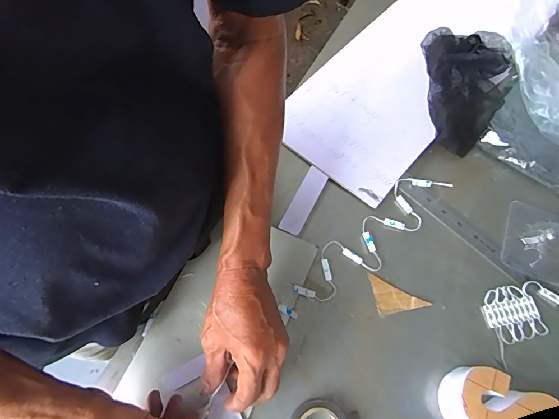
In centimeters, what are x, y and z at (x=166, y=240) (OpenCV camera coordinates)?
(-9.2, 2.5, 30.7)

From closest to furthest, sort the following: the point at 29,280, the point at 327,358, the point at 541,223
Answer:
the point at 29,280 < the point at 327,358 < the point at 541,223

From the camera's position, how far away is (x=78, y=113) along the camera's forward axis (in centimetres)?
22.0

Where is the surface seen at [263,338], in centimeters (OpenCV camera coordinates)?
(-1.5, 11.6, 33.7)

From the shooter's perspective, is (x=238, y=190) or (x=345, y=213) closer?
(x=238, y=190)

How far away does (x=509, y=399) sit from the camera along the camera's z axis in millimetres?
372

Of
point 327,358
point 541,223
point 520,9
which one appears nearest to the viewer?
point 327,358

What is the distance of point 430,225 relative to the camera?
49.3cm

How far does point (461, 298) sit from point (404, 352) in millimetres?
99

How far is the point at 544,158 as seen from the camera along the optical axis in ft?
1.714

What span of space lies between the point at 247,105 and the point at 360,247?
0.236 meters

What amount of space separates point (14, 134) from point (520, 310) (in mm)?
522

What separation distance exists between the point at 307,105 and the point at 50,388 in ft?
1.500

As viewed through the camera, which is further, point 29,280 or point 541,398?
point 541,398

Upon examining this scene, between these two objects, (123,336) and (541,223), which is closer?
(123,336)

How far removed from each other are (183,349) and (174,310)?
4.6 centimetres

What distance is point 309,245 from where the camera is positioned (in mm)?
468

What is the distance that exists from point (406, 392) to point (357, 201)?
0.233m

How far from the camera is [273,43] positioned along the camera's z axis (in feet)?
1.087

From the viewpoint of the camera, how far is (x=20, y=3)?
0.546ft

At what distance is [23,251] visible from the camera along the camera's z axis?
236mm

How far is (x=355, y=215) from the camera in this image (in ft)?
1.616

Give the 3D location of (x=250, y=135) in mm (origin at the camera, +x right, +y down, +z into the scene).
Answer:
(-27, -69, 349)
